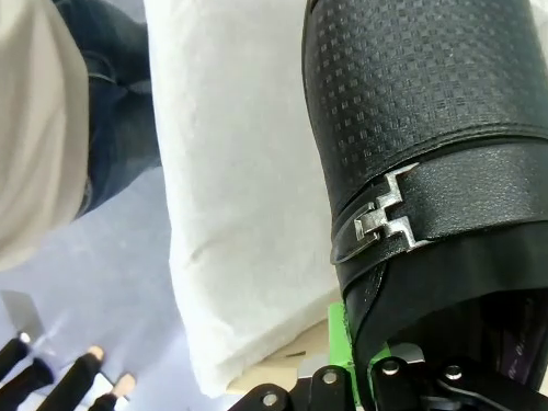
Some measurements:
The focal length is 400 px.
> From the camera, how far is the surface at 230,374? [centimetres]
25.4 cm
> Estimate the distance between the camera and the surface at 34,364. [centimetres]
193.7 cm
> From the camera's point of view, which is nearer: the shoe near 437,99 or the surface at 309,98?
the shoe near 437,99
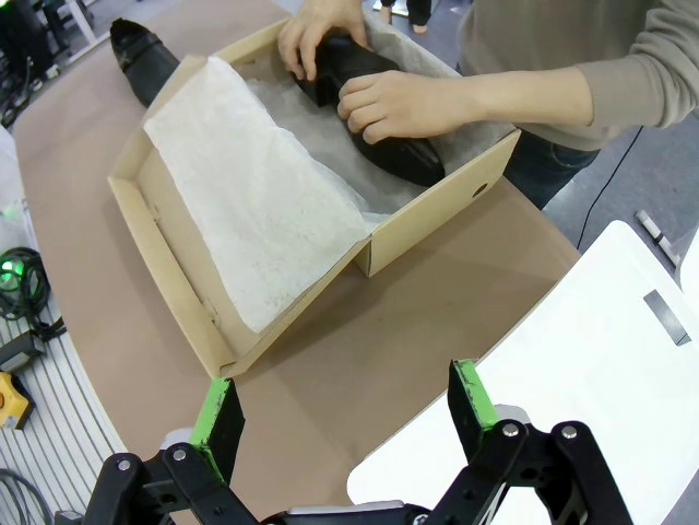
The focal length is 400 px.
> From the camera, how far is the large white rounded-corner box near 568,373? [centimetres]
37.9 cm
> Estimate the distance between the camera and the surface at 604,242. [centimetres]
31.3 cm
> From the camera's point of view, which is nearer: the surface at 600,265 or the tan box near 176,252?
the surface at 600,265
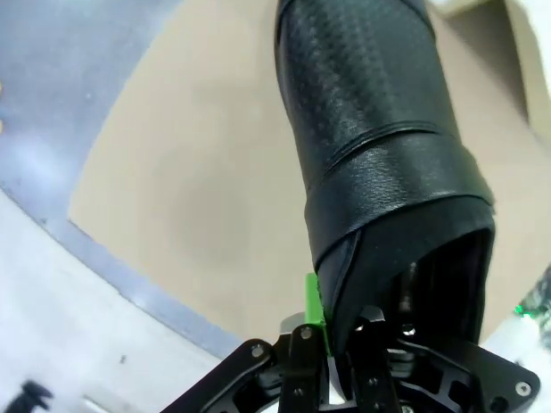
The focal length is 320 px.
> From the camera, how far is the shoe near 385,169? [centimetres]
9.1 cm
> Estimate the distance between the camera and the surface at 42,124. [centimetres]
121.5 cm
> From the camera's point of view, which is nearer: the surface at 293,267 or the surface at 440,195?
the surface at 440,195
